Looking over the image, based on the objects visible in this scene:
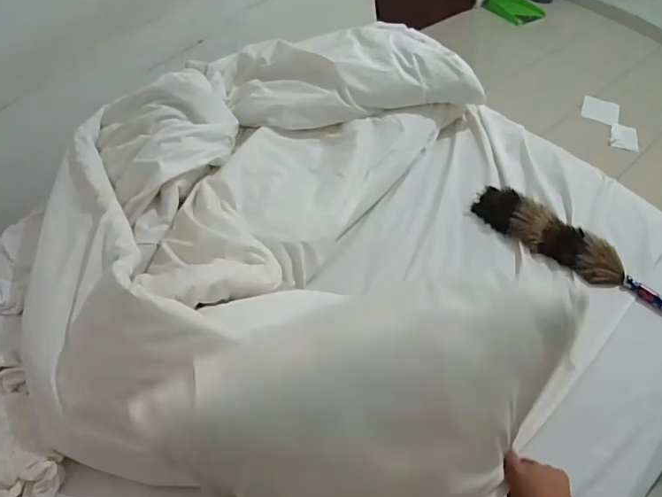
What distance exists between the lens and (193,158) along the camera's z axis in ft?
3.732

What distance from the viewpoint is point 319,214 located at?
42.69 inches

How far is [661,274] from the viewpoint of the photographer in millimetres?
975

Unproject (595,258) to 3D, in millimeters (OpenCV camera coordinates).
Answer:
(517, 3, 980)

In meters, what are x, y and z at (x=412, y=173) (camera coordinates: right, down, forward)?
(0.186, -0.175, 1.242)

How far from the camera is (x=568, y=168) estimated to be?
1.185 metres

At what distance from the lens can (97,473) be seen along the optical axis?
852mm

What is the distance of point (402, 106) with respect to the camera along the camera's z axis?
1.247 meters

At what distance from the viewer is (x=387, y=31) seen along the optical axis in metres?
1.266

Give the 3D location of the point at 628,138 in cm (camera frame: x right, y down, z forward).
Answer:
(131.1, -54.3, 213.7)

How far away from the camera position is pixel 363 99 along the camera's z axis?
1.220m

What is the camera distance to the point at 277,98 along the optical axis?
1.268 meters

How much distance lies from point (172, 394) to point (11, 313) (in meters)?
0.912

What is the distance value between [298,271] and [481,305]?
0.602 m

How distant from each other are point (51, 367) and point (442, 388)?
731 millimetres
